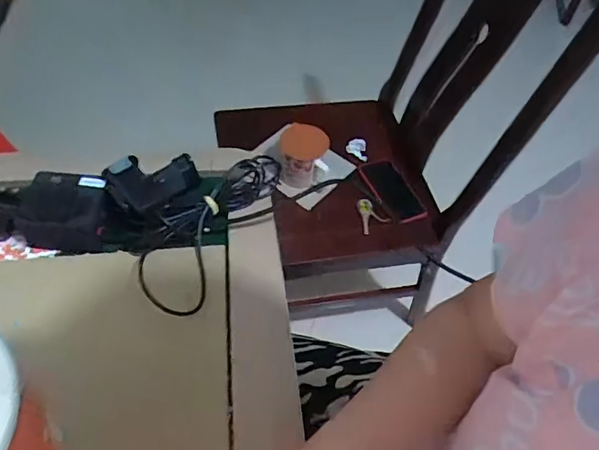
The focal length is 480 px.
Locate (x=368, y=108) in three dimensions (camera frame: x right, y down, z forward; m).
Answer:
(0.166, -0.282, 1.163)

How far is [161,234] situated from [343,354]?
0.932 feet

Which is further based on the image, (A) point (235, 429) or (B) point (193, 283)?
(B) point (193, 283)

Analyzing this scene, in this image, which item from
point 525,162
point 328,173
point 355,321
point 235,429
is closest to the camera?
point 235,429

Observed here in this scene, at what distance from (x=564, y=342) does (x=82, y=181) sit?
0.462m

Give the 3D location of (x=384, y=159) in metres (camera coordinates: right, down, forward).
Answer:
(0.191, -0.146, 1.080)

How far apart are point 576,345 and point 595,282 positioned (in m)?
0.037

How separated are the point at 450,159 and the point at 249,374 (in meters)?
0.674

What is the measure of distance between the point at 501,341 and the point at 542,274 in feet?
0.290

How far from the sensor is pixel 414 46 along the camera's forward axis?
1.131 metres

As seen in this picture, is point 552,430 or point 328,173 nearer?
point 552,430

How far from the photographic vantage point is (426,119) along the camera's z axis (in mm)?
983

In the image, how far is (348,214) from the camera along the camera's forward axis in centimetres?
93.9

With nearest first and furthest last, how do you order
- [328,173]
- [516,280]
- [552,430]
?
1. [552,430]
2. [516,280]
3. [328,173]

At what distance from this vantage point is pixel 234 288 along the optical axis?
481 mm

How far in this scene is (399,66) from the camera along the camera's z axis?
1.175 meters

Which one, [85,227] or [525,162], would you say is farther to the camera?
[525,162]

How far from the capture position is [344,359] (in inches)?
24.06

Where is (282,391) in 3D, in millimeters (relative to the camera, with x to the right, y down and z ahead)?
(-15, 150, 434)

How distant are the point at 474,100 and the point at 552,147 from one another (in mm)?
163

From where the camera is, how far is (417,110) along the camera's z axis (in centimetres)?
109.7

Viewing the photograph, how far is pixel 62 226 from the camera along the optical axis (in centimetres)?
48.6

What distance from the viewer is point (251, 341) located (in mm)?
442
